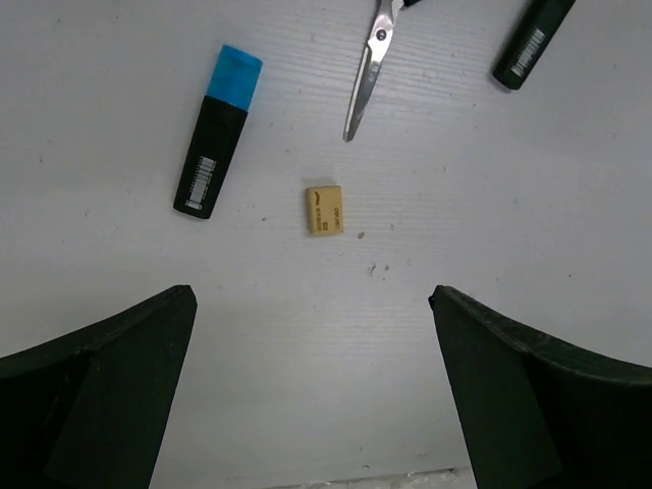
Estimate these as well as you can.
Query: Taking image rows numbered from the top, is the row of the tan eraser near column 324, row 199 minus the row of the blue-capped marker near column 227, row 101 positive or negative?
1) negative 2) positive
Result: 2
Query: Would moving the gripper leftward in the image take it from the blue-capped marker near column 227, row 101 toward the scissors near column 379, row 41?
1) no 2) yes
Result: 1
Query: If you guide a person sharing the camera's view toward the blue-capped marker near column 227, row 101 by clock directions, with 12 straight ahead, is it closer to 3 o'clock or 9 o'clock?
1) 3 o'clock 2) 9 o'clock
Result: 2
